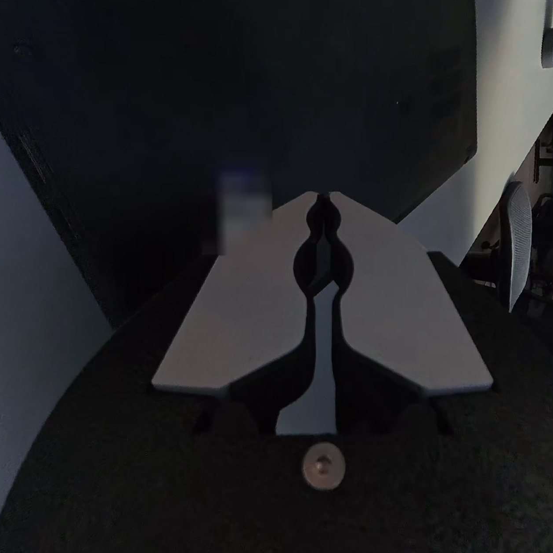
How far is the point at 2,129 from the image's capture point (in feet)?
0.325

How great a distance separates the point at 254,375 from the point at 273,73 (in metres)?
0.121

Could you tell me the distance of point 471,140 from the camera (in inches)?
11.28

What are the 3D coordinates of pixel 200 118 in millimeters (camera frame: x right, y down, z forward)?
(-26, -57, 123)

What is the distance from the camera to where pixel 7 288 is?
4.50 inches

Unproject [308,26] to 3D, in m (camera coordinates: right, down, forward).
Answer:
(0.014, -0.109, 0.139)

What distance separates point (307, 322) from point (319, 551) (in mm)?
38

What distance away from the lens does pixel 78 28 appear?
9.5cm

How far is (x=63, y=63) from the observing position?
0.316 ft

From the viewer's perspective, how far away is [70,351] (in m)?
0.131

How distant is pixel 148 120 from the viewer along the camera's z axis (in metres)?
0.113

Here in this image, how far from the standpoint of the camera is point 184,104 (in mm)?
118

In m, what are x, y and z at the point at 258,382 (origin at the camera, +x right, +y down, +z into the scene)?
(-0.002, 0.019, 0.070)

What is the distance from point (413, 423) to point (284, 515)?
0.023 metres

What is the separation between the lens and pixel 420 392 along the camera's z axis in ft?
0.207

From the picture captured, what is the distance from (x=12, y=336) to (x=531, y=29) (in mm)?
594

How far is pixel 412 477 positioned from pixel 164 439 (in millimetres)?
38
